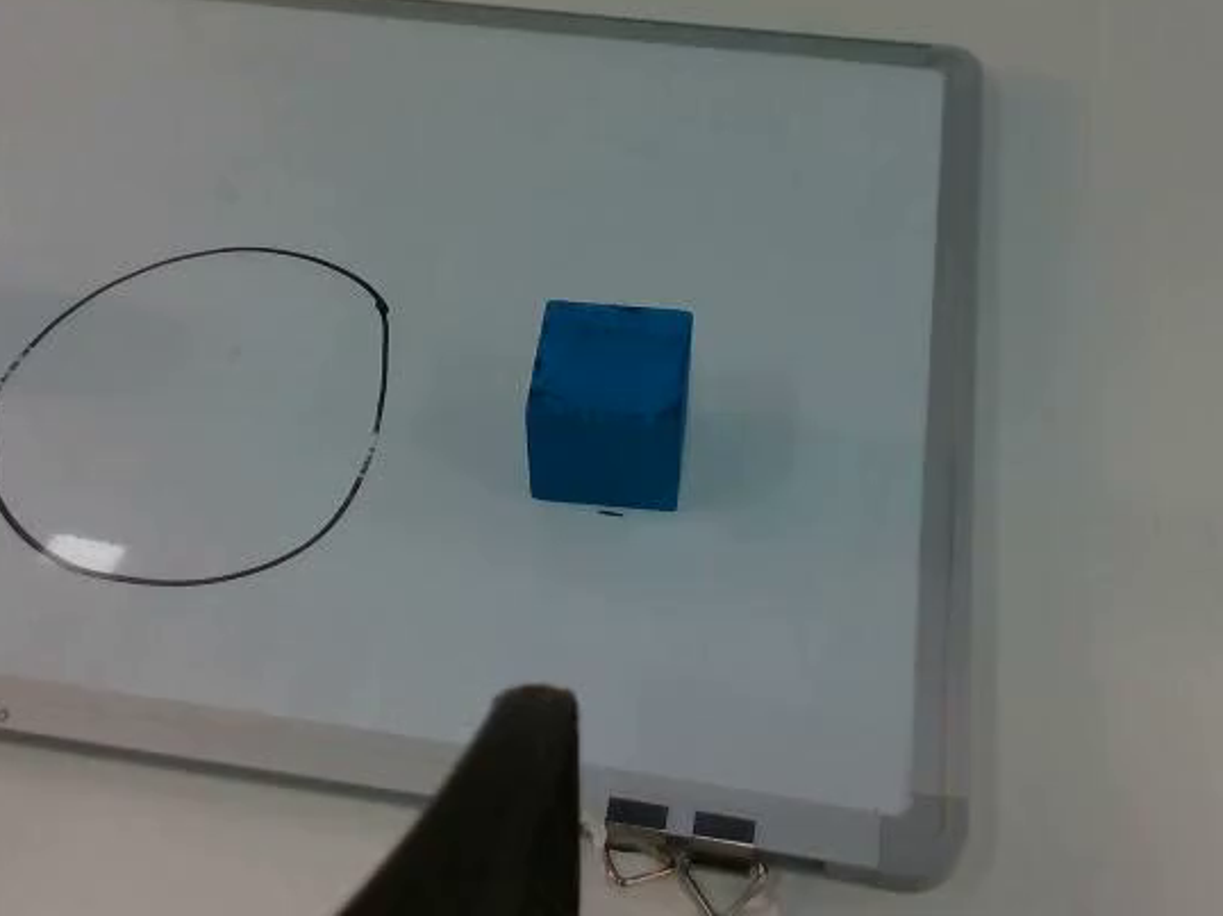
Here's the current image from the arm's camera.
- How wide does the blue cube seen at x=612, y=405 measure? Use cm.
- approx. 4.9 centimetres
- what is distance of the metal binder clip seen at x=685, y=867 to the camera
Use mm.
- approx. 389 millimetres
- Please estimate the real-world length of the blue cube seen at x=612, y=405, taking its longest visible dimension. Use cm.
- approx. 6.9 centimetres
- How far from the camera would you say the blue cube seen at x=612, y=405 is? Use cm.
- approx. 43.1 centimetres
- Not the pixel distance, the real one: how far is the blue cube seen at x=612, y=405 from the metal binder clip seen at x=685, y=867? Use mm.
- approx. 138 millimetres
